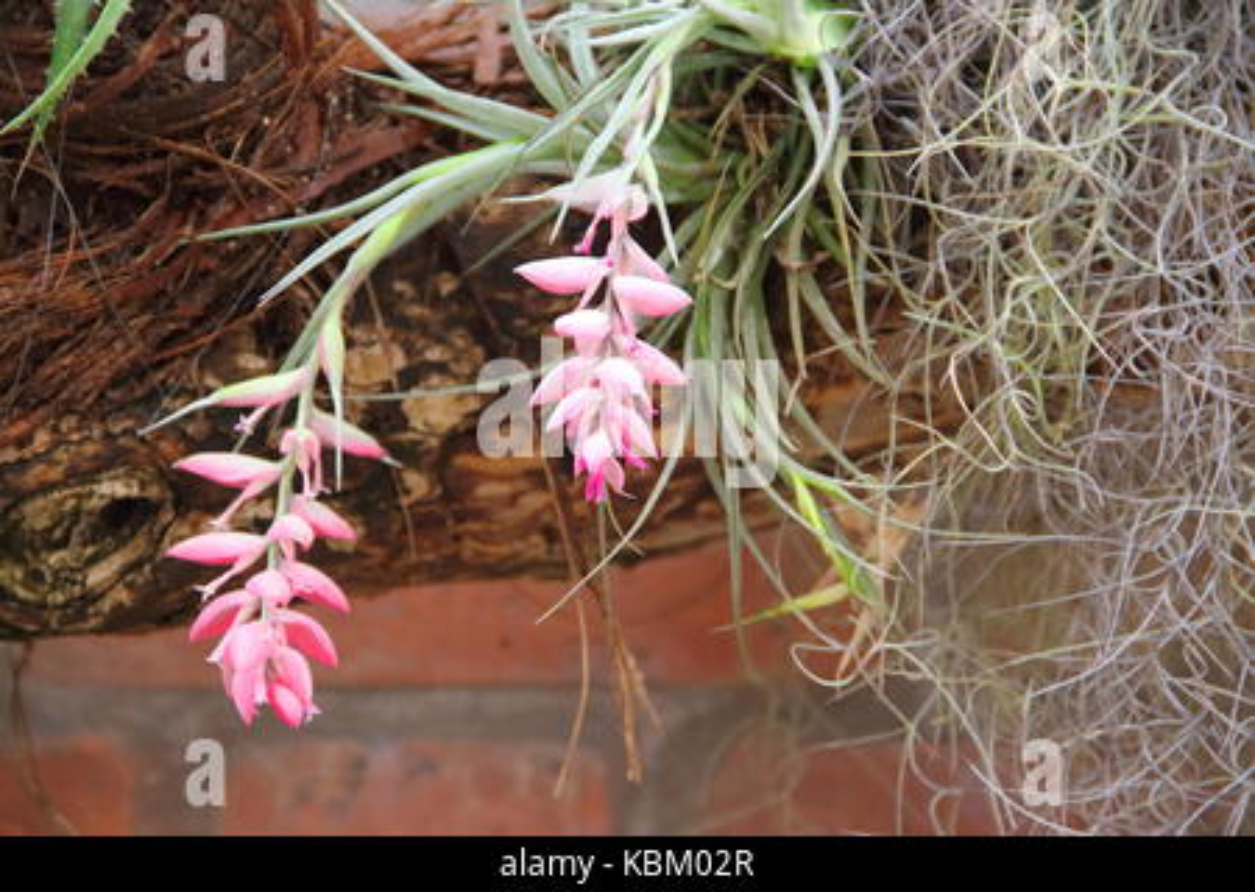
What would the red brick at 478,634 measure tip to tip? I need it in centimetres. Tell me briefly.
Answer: around 20.0 cm
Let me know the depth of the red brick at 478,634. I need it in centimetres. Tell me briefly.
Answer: 62.4 cm or so.
